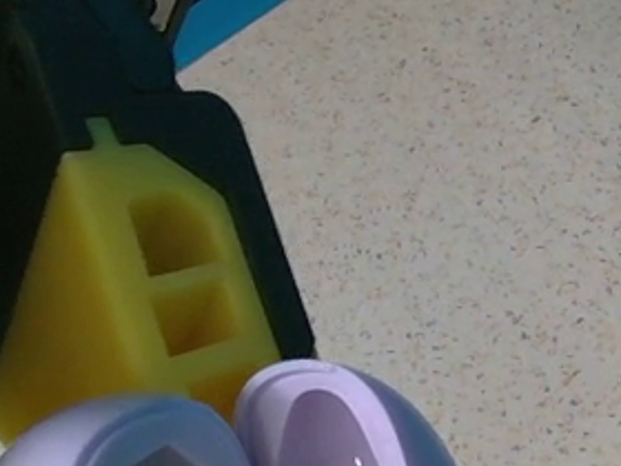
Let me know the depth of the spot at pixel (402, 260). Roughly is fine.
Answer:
Somewhere near 17 in.
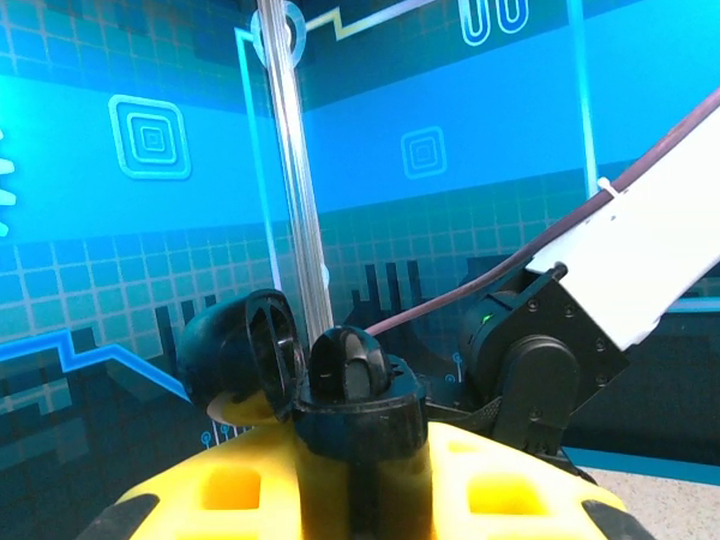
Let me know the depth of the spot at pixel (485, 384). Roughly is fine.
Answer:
Somewhere near 9 in.
